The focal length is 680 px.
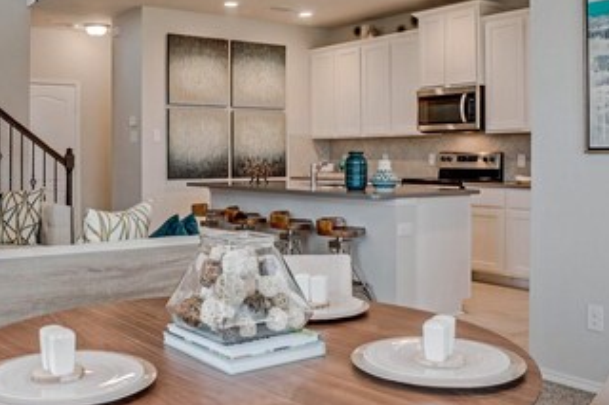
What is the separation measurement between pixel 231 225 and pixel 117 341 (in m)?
4.11

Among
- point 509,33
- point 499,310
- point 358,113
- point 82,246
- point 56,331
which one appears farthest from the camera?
point 358,113

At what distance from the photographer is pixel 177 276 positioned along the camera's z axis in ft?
10.5

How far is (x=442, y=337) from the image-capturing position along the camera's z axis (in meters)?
1.38

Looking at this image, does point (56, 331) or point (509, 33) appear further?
point (509, 33)

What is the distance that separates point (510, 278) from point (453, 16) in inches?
97.7

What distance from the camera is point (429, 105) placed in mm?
6785

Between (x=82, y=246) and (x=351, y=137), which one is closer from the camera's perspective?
(x=82, y=246)

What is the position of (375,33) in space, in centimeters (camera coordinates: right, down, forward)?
(79, -191, 762)

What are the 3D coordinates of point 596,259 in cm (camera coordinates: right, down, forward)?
(135, 26, 331)

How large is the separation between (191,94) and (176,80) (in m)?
0.22

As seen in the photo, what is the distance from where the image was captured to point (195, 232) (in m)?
3.34

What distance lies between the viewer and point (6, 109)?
6506mm

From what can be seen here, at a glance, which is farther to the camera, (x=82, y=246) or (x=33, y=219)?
(x=33, y=219)

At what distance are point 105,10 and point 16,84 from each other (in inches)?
49.8

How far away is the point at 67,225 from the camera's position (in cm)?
513

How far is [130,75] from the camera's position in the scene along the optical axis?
6976mm

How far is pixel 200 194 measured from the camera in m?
7.26

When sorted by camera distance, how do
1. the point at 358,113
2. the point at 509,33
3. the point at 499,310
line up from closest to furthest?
the point at 499,310 → the point at 509,33 → the point at 358,113

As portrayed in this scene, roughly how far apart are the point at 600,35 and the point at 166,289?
232cm

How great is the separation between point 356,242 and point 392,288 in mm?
437

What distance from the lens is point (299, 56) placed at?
815cm

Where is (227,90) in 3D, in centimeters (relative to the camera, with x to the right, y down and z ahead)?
(-86, -125, 743)
